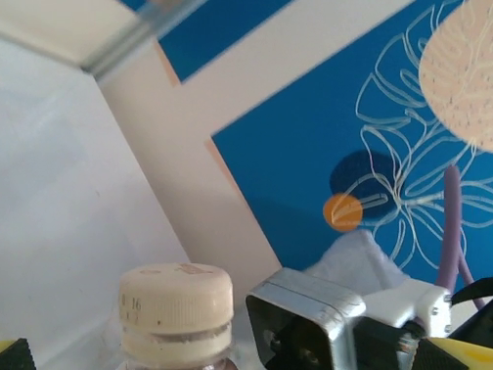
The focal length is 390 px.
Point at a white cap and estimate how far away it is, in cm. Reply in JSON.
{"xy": [177, 298], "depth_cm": 9.5}
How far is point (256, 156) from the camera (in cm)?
66.2
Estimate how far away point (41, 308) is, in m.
0.365
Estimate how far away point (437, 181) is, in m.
0.571
